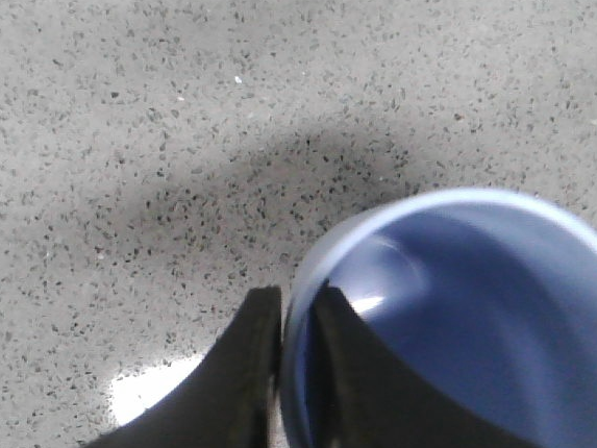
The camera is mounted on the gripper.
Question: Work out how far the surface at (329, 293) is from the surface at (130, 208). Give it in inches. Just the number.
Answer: 5

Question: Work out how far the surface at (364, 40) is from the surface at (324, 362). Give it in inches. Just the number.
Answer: 6

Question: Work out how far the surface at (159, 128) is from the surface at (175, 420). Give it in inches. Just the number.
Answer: 6

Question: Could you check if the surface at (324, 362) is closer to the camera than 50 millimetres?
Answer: No.

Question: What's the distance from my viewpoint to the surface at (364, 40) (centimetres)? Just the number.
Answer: 21

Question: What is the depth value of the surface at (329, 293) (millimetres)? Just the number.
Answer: 115

